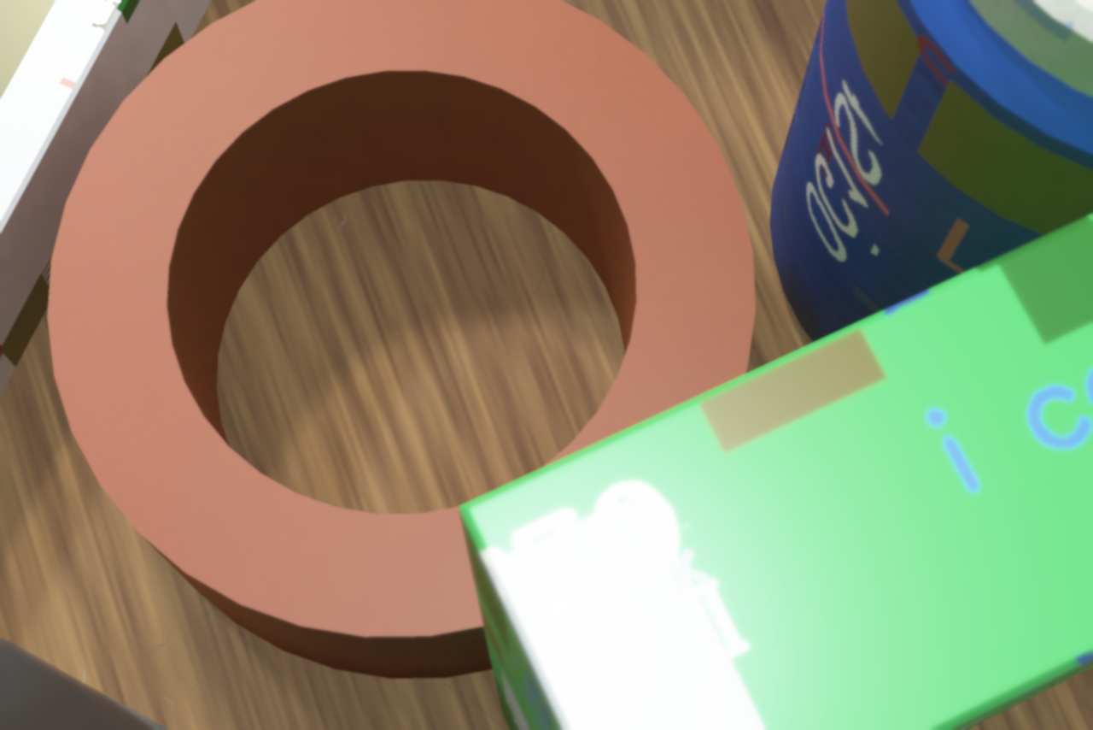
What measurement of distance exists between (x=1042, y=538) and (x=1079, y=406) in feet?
0.04

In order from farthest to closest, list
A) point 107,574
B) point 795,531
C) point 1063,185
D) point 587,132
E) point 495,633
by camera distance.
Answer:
point 107,574
point 587,132
point 1063,185
point 495,633
point 795,531

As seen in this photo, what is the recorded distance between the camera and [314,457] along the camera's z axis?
0.35 m

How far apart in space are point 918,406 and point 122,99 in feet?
0.70

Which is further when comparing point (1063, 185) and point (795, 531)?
point (1063, 185)

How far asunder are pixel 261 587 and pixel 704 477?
0.436ft

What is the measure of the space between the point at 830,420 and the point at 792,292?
6.67 inches

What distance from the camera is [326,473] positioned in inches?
13.69

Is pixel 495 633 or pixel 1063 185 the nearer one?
pixel 495 633

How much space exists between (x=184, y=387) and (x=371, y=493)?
2.15 inches

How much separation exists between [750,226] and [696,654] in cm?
19.9

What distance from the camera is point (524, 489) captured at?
0.577ft

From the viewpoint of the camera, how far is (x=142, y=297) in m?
0.31

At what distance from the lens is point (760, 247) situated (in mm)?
360

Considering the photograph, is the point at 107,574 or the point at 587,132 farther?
the point at 107,574

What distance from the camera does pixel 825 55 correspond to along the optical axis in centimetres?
28.4

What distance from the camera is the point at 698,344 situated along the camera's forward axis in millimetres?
304

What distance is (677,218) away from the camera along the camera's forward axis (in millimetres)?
311

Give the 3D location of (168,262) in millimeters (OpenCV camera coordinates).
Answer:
(-61, -17, 309)

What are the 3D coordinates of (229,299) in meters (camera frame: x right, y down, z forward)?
(-0.059, -0.012, 0.354)

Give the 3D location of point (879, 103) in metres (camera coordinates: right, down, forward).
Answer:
(0.046, -0.036, 0.261)

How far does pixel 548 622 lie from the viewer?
0.17m

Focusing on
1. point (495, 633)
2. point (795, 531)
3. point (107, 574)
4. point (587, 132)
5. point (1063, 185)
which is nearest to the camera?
point (795, 531)
